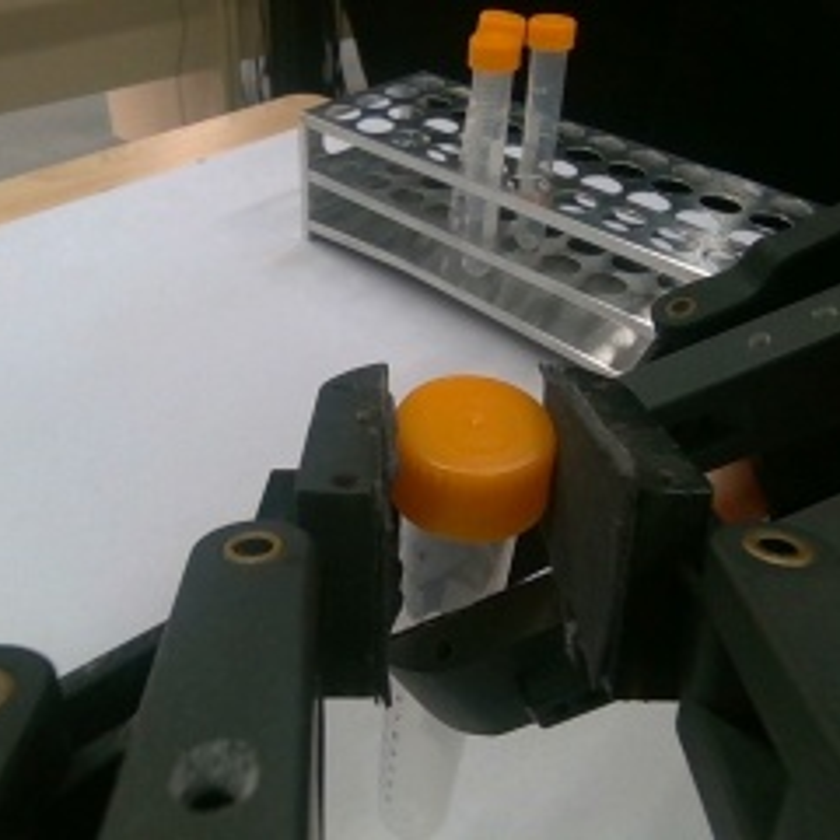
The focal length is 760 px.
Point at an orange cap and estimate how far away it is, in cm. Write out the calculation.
Location: (474, 425)
Opposite edges: (402, 455), (552, 462)
Size in the image = √((552 − 402)² + (462 − 455)²) = 150 px
Real size ≈ 1.9 cm
Depth = focal length × real size ÷ size in the image = 760 × 1.9 ÷ 150 = 9.6 cm
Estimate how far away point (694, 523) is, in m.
0.075
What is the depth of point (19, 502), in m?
0.279
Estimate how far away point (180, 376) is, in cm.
33.9
